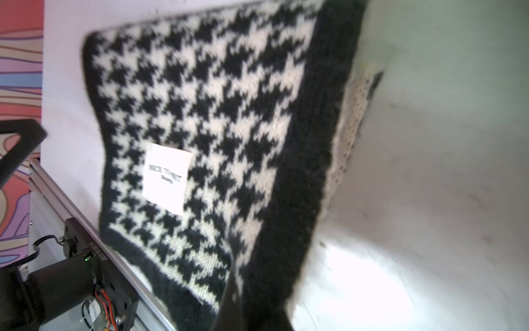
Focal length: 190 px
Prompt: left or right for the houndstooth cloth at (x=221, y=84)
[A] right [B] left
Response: B

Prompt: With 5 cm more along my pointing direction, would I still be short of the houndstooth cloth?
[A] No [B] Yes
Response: B

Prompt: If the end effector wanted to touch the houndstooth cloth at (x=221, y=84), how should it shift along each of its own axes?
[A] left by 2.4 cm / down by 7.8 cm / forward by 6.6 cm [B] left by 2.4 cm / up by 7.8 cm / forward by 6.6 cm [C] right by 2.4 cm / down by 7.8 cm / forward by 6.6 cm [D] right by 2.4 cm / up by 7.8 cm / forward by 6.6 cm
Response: B

